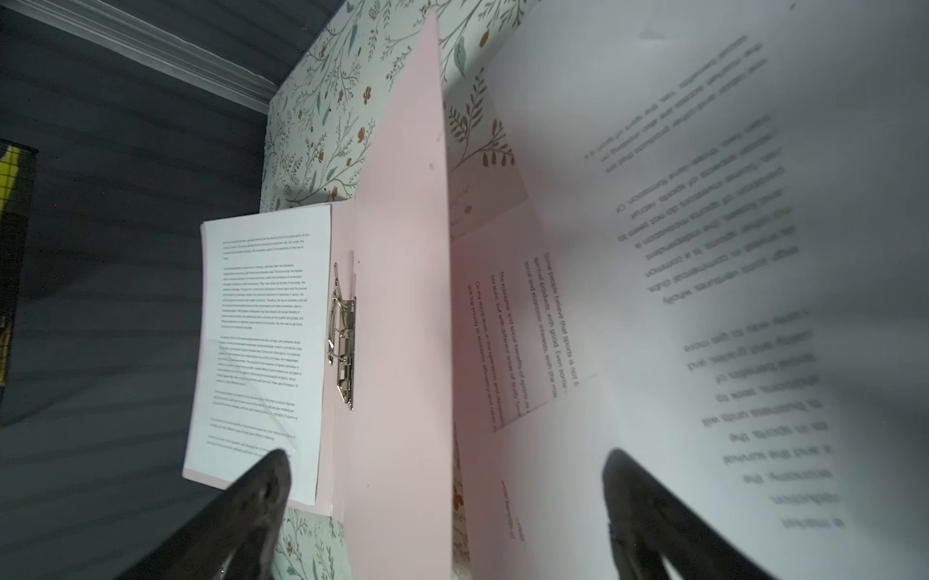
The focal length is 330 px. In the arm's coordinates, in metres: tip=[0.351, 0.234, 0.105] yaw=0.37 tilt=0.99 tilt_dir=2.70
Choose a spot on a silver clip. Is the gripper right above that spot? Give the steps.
Silver clip: at (340, 345)
Spot straight below the gripper: (584, 418)
Error right in the picture ≈ -0.209 m
Error up in the picture ≈ 0.035 m
Picture right, in the arm's axes = (cos(yaw), sin(yaw)) = (cos(0.37), sin(0.37)) = (0.932, 0.362)
Picture up, in the arm's axes = (-sin(yaw), cos(yaw)) = (-0.362, 0.932)
Move = error right × picture right + error up × picture up = -0.209 × (0.932, 0.362) + 0.035 × (-0.362, 0.932) = (-0.207, -0.043) m
Goal = tip + move = (0.351, 0.234) + (-0.207, -0.043) = (0.144, 0.191) m
Distance to move = √((-0.207)² + (-0.043)²) = 0.211 m
Lined up (within 0.02 m)? 0.211 ≥ 0.02, so no
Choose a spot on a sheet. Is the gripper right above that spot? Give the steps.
Sheet: at (717, 131)
Spot straight below the gripper: (584, 418)
Error right in the picture ≈ 0.066 m
Error up in the picture ≈ 0.111 m
Picture right, in the arm's axes = (cos(yaw), sin(yaw)) = (cos(0.37), sin(0.37)) = (0.932, 0.362)
Picture up, in the arm's axes = (-sin(yaw), cos(yaw)) = (-0.362, 0.932)
Move = error right × picture right + error up × picture up = 0.066 × (0.932, 0.362) + 0.111 × (-0.362, 0.932) = (0.021, 0.127) m
Goal = tip + move = (0.351, 0.234) + (0.021, 0.127) = (0.372, 0.361) m
Distance to move = √(0.021² + 0.127²) = 0.129 m
Lined up (within 0.02 m)? 0.129 ≥ 0.02, so no
